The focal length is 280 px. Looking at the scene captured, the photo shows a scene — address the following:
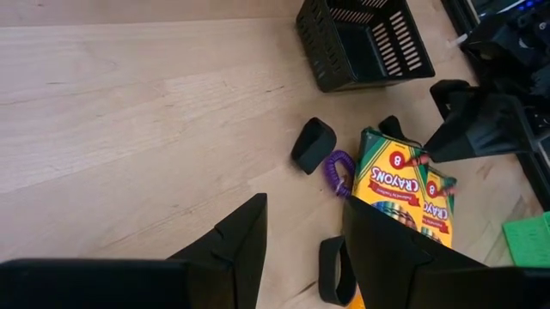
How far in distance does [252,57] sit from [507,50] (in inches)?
8.42

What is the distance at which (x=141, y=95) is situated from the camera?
19.6 cm

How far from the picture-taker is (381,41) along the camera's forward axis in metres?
0.382

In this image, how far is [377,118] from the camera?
0.350 meters

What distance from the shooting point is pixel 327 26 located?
0.264 metres

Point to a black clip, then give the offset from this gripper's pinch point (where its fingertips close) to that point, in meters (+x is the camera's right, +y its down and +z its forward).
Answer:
[314, 144], offset (0.023, -0.031, 0.139)

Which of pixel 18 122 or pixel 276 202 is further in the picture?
pixel 276 202

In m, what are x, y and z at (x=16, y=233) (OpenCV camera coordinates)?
(-0.132, 0.038, 0.140)

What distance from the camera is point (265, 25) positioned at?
28.6 cm

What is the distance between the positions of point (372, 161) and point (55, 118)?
24.0 cm

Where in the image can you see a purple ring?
(340, 166)

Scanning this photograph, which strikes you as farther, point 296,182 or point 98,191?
point 296,182

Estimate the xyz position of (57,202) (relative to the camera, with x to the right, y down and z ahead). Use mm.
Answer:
(-121, 25, 152)

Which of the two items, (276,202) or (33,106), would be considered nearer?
(33,106)

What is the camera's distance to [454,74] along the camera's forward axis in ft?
1.748

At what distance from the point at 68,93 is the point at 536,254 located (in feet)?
2.034

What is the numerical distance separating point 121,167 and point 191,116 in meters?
0.063

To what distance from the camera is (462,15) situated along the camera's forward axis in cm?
62.5

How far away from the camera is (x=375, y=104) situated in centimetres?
35.4
